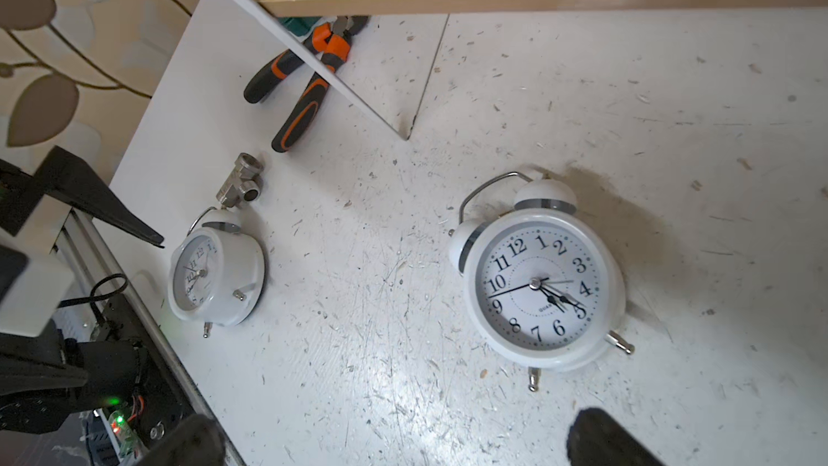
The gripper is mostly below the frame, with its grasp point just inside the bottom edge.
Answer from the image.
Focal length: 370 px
Looking down the gripper's axis, how far ahead of the tips is the round white clock at (533, 261)? (in cm) Answer in a sentence.
Ignoring sideways offset, the round white clock at (533, 261) is ahead of the fingertips along the approach axis by 11.8 centimeters.

What's the left-right separation from the fingertips to the round white clock at (533, 261)? (in cm) Answer in a sentence.
The side-to-side move that centers the gripper on the round white clock at (533, 261) is 8.0 centimeters right.

